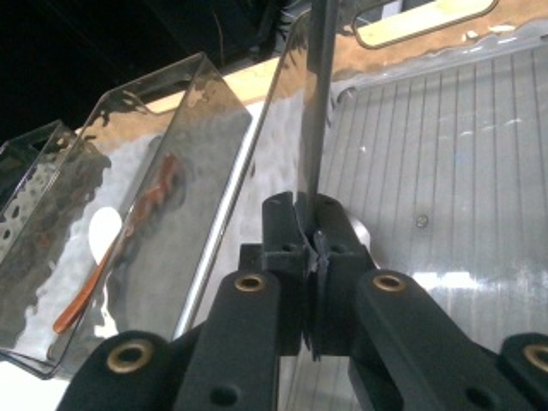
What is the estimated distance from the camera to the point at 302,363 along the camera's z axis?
8.02 inches

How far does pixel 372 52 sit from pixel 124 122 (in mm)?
271

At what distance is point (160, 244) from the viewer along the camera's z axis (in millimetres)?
255

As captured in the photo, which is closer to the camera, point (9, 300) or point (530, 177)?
point (530, 177)

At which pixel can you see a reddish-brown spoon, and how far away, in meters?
[146,201], 0.247 meters

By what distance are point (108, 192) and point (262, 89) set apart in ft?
0.647

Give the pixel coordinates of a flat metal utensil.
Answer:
(317, 103)

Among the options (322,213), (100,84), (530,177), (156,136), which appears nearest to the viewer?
(322,213)

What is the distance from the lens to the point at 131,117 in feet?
1.330

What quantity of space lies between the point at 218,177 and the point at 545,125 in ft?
0.729

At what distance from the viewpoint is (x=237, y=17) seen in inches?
60.16

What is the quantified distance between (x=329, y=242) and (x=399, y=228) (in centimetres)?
14.6

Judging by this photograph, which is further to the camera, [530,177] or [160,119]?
[160,119]

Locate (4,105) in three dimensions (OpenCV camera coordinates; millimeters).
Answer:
(-847, -315, 1130)

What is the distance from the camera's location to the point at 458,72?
0.840 ft

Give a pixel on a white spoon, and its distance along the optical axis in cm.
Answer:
(105, 232), 34.6 cm

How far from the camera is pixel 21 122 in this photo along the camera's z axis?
3.832ft

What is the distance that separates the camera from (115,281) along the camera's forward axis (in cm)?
22.3

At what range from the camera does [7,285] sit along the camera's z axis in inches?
11.92

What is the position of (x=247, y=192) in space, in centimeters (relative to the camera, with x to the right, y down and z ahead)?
(-1.4, -0.7, 20.0)
